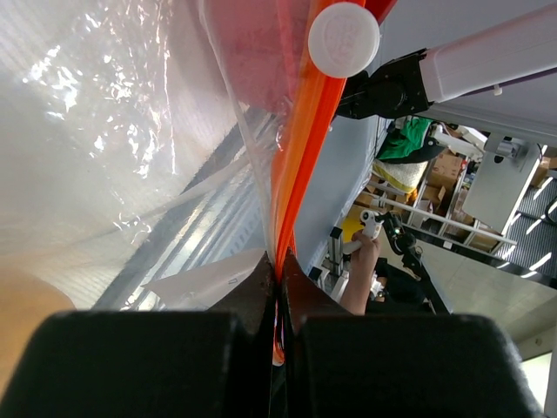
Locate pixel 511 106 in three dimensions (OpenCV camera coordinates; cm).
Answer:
(46.9, -21.4, 68.7)

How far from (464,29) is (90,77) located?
664mm

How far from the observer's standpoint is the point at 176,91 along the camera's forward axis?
0.256 metres

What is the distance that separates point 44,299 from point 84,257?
1.35 inches

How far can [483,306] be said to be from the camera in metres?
4.408

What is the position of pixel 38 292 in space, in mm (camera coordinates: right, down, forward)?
(-154, 51, 213)

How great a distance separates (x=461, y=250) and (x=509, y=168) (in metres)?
3.847

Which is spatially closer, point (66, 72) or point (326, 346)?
point (326, 346)

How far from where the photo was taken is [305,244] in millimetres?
702

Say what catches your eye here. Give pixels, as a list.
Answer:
- zipper (300,148)

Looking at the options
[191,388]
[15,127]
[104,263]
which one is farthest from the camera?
[104,263]

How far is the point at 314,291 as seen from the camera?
9.7 cm

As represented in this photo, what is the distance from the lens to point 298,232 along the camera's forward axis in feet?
2.090

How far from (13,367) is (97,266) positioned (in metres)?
0.076

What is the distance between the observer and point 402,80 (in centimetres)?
38.2

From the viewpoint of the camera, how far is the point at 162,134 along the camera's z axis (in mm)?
260

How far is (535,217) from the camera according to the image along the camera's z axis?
13.369ft
